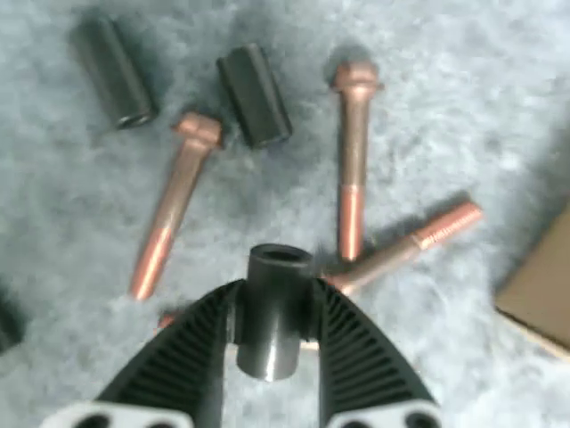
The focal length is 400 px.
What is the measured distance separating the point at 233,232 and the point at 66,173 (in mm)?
66

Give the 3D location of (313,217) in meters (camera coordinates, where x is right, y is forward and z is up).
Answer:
(0.007, 0.160, -0.001)

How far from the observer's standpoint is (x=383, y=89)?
0.477 ft

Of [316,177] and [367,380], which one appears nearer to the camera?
[367,380]

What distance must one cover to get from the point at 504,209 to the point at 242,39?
0.406 feet

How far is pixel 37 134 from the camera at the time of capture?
149 millimetres

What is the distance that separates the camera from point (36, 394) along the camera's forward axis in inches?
6.34

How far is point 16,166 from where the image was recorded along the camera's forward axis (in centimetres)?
15.0

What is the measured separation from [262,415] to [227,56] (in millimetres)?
141

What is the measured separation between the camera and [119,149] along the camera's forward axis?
0.152 meters

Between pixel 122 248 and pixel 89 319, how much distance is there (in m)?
0.032

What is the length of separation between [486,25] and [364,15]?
0.048 meters

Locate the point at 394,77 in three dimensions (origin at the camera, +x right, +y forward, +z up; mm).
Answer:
(38, 155, 53)

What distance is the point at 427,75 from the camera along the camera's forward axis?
6.16 inches

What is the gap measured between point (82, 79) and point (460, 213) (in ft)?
0.496

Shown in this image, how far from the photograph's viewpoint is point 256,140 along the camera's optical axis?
14.3 cm

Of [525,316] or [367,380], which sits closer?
[367,380]

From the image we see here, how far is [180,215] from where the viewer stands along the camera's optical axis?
5.98 inches

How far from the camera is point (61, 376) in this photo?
0.161 m

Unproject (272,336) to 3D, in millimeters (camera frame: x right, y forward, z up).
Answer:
(-7, 114, -35)

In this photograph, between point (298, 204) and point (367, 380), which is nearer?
point (367, 380)
